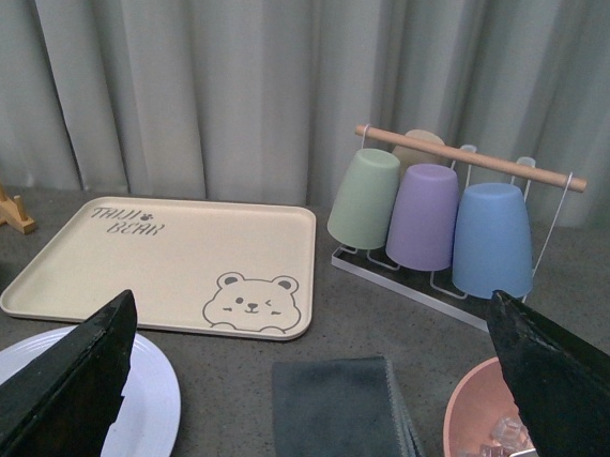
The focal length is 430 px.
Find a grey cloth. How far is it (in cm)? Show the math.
Location: (337, 408)
Edge pixels: (273, 406), (405, 406)
Apparent size = 405 - 273 = 132 px
True size ~ 11.8 cm
Depth = focal length * true size / apparent size = 430 * 11.8 / 132 = 38.4 cm
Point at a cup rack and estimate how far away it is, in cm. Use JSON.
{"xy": [428, 288], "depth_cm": 51.8}
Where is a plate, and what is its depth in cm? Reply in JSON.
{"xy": [145, 427], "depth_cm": 35.9}
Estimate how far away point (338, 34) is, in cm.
59.9
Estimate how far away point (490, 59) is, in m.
0.611
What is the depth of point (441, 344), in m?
0.460
